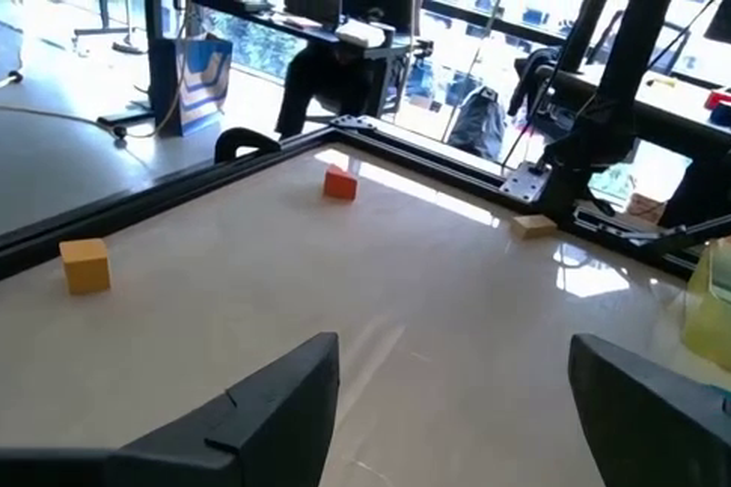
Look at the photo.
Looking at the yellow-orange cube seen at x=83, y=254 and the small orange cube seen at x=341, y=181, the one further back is the small orange cube.
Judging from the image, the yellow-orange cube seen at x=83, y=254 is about 4.2 centimeters long.
